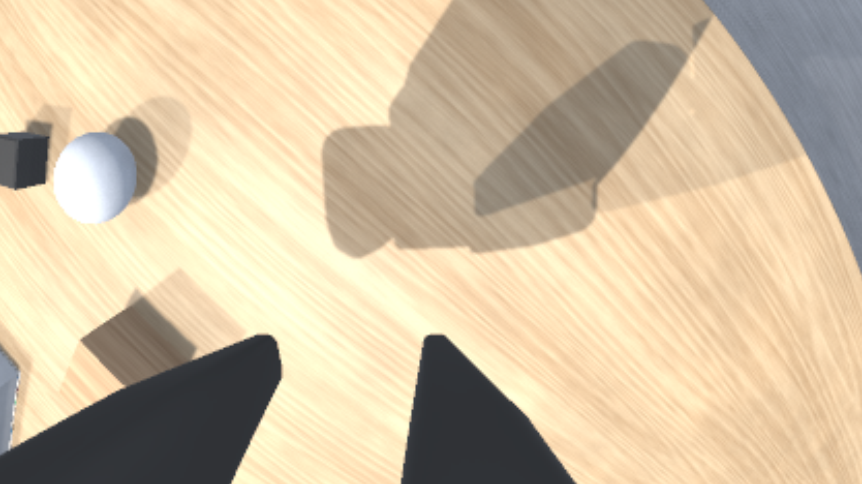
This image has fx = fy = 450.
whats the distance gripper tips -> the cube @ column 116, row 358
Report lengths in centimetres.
13cm.
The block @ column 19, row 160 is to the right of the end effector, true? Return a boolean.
False
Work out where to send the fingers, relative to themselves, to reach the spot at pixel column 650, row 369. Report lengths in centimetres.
Right: 13cm, down: 5cm and forward: 8cm.
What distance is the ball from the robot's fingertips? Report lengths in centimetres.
13cm.
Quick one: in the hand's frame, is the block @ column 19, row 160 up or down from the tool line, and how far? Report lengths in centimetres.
Up: 7cm.
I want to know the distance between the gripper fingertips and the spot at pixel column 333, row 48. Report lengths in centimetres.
12cm.
